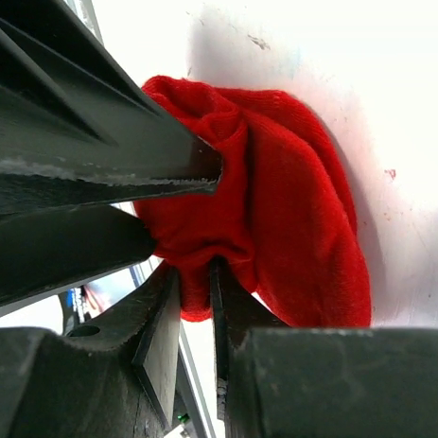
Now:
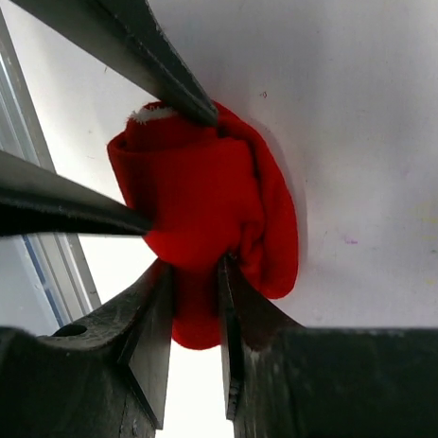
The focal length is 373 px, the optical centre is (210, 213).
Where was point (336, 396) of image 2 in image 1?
on the gripper
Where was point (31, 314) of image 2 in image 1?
hidden
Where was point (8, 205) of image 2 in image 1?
moved
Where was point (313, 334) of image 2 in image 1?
on the gripper
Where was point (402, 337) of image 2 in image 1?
on the gripper
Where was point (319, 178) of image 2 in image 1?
out of view
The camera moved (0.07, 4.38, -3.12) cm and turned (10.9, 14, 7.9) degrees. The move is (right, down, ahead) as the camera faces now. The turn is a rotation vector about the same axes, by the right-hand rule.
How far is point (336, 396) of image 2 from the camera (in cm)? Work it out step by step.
Same point in image 1: it moves with the camera, so can't triangulate
Estimated depth ≈ 3.1 cm
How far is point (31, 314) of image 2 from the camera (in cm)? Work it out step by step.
Same point in image 1: hidden, so can't triangulate
Estimated depth ≈ 39.0 cm
